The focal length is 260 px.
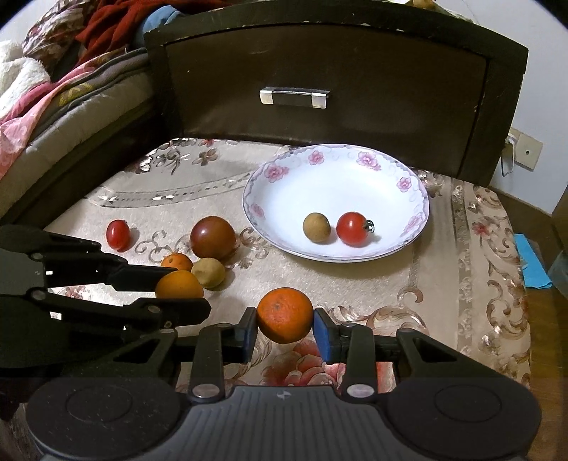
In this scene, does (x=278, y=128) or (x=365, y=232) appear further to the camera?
(x=278, y=128)

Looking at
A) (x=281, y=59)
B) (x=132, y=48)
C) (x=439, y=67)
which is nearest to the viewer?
(x=439, y=67)

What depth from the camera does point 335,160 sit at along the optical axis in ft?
0.993

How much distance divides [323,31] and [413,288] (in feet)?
0.957

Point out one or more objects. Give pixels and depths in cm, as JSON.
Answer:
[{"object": "dark red tomato", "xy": [213, 237], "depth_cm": 21.9}, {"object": "mandarin", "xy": [285, 314], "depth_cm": 13.2}, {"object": "tan longan", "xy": [316, 227], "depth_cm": 22.4}, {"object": "white floral plate", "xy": [284, 184], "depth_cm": 29.1}, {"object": "patterned tablecloth", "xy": [461, 284], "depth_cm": 19.6}, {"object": "orange", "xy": [178, 285], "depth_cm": 15.8}]

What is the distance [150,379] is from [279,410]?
0.034 meters

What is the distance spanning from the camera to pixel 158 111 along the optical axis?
0.421 meters

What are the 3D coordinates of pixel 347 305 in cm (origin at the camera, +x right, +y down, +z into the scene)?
(4.8, 4.3, 20.0)

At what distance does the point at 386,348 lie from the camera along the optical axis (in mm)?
82

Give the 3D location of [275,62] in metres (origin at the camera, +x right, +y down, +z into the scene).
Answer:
(-0.013, -0.240, 0.275)

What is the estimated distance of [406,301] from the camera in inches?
7.63

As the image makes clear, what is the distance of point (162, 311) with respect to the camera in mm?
126

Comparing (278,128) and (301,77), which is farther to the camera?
(278,128)

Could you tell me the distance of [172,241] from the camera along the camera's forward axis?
0.266 metres

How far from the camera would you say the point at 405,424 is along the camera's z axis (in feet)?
0.136

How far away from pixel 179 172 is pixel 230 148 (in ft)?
0.277

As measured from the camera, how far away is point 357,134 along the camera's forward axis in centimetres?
30.8

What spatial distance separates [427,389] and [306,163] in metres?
0.289
